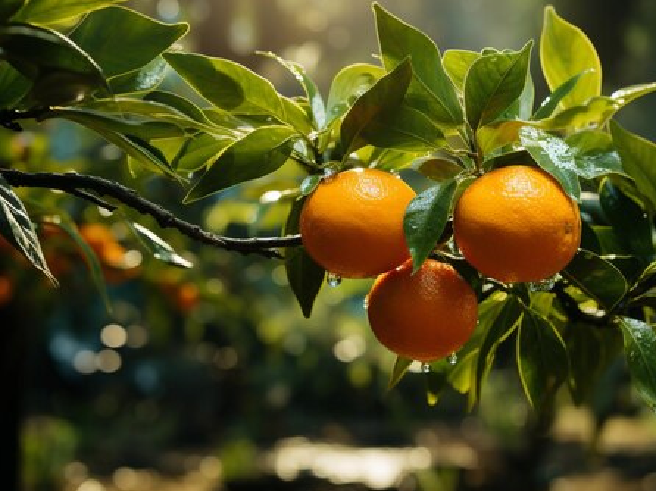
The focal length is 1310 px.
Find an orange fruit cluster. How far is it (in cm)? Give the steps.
Pixel: (437, 291)
Edge pixels: (316, 262), (578, 233)
Size in pixels = √((578 - 316)² + (262 - 233)²) = 264 px
True size ≈ 13.7 cm
Distance from the camera = focal length · true size / size in pixels = 1310 · 13.7 / 264 = 68.0 cm
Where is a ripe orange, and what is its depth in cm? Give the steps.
Pixel: (517, 225)
Edge pixels: (453, 213), (580, 237)
Size in pixels = √((580 - 453)² + (237 - 213)²) = 129 px
True size ≈ 6.5 cm
Distance from the camera = focal length · true size / size in pixels = 1310 · 6.5 / 129 = 66.0 cm
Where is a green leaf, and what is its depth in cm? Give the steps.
Pixel: (131, 118)
Edge pixels: (50, 110), (218, 130)
Size in pixels = √((218 - 50)² + (130 - 110)²) = 169 px
True size ≈ 8.8 cm
Distance from the camera = focal length · true size / size in pixels = 1310 · 8.8 / 169 = 68.2 cm
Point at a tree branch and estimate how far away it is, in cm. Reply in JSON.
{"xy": [149, 208], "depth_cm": 69.8}
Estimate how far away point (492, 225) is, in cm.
65.2
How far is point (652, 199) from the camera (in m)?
0.757
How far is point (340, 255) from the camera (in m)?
0.677
